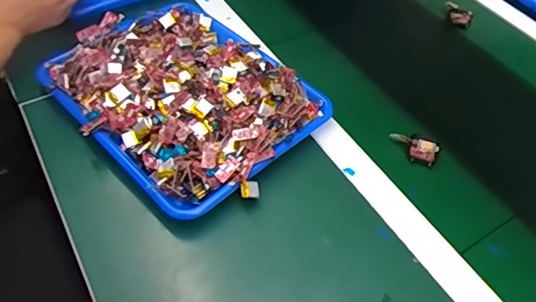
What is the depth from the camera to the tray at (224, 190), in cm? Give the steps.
Opposite edges: (63, 51), (214, 206)
Physical size parallel to the image plane ≈ 28.1 cm
Size in pixels = √((214 - 63)² + (206 - 51)²) = 216 px
Focal length ≈ 480 px
Distance from the camera = focal length · physical size / size in pixels = 480 · 28.1 / 216 = 62.4 cm
